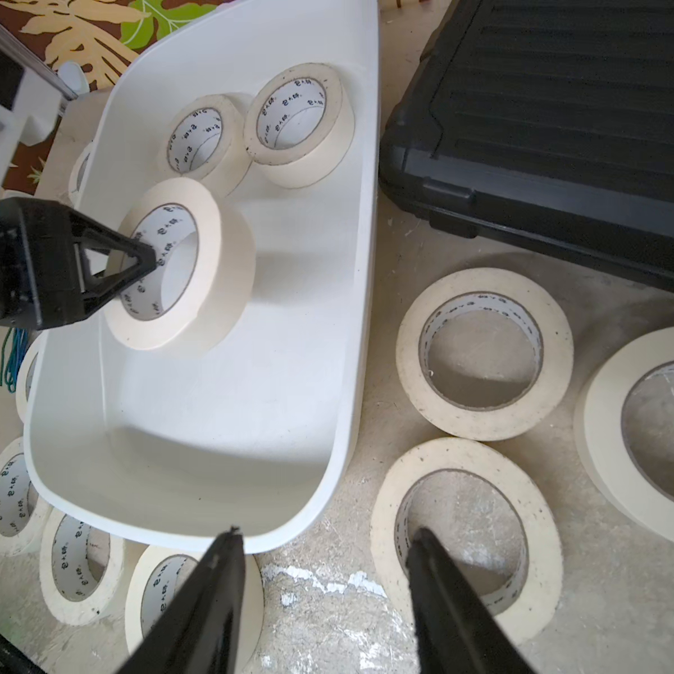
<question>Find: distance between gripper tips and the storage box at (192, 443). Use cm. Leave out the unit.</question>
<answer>31.5</answer>
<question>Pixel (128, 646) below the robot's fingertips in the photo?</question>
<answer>yes</answer>
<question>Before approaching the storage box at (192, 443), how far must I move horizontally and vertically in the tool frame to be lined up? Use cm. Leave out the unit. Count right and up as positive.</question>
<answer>-13.0, -17.1</answer>
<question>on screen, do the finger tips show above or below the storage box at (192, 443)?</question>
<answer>below</answer>
